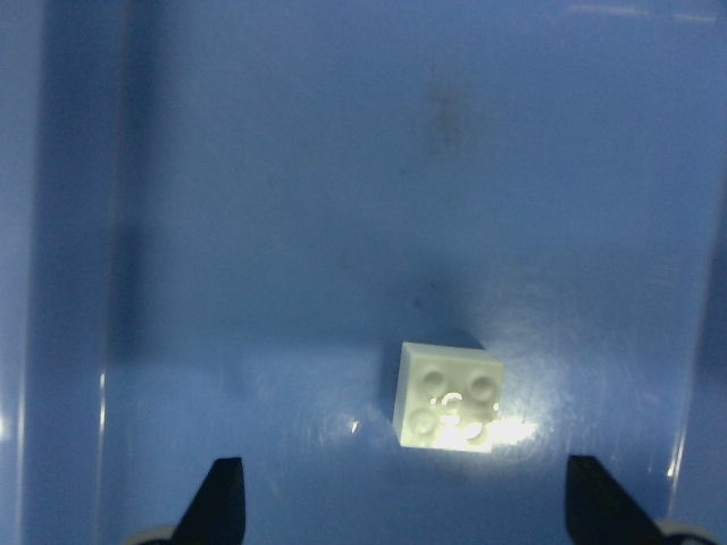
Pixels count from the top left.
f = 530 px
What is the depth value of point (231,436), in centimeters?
19.4 centimeters.

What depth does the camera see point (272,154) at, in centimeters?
18.5 centimeters.

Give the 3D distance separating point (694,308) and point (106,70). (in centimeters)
22.7 centimeters.

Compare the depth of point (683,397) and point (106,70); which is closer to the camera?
Point (106,70).

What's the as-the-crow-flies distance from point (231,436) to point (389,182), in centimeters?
10.9 centimeters.

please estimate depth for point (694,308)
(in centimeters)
20.1 centimeters.

